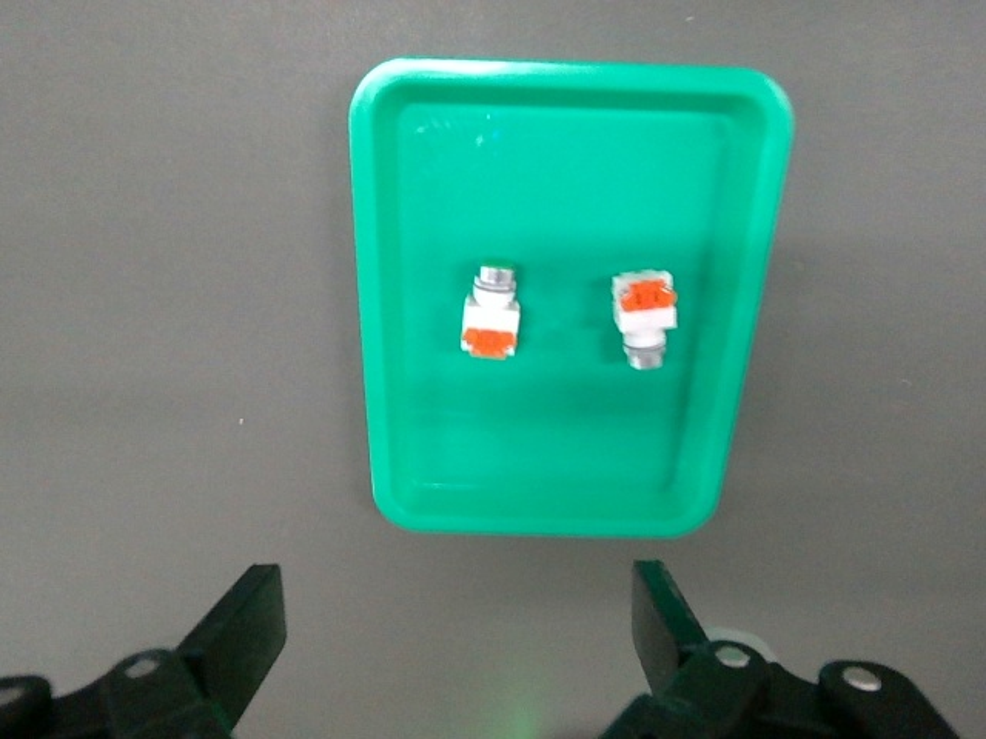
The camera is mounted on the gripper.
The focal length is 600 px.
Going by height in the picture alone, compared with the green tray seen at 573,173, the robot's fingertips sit lower.
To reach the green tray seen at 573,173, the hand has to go right.
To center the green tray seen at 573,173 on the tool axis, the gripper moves 6.0 centimeters to the right and 17.4 centimeters up.
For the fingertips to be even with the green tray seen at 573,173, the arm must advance 24.2 centimeters.
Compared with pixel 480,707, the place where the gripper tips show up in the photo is higher.
